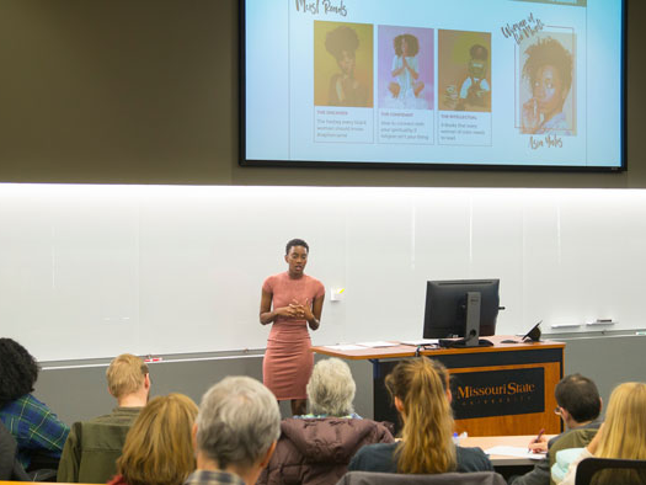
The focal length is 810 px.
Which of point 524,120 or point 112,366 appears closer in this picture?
point 112,366

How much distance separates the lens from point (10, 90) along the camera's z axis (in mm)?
5783

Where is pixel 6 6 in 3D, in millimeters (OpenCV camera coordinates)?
(-2244, -1672, 5803)

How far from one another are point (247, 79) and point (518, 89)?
2.35 meters

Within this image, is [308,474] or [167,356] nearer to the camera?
[308,474]

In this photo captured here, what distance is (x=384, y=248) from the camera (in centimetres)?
674

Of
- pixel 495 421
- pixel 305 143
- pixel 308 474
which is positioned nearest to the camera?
pixel 308 474

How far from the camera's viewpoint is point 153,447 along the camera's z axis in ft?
7.15

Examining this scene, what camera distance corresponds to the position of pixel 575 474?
7.92 ft

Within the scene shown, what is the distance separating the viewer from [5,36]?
578 cm

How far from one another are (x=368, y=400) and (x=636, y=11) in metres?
4.24

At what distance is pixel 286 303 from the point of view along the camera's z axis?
596cm

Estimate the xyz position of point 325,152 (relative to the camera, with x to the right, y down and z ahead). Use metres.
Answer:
(0.02, -0.71, 6.43)

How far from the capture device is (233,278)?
632 cm

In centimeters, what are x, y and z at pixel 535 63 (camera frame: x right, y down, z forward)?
(183, -154, 699)

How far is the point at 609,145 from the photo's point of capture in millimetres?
7171

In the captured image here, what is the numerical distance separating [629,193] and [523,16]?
190cm

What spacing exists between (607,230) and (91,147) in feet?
14.9

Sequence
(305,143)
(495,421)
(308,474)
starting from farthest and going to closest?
(305,143), (495,421), (308,474)

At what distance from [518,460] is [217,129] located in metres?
3.65

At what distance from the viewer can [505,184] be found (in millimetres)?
6887

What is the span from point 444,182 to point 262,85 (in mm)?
1692

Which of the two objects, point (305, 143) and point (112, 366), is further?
point (305, 143)
